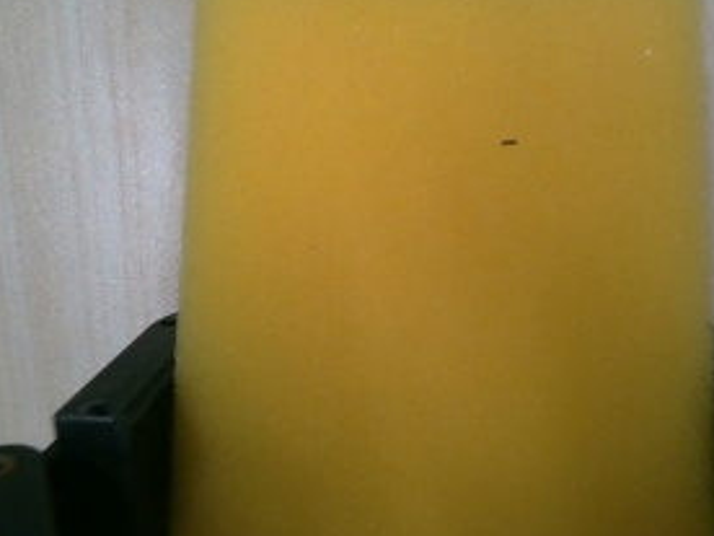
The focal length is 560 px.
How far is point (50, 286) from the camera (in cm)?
10.8
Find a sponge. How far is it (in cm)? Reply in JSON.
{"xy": [448, 244], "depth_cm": 6.1}
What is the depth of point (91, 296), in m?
0.108
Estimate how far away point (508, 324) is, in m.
0.061
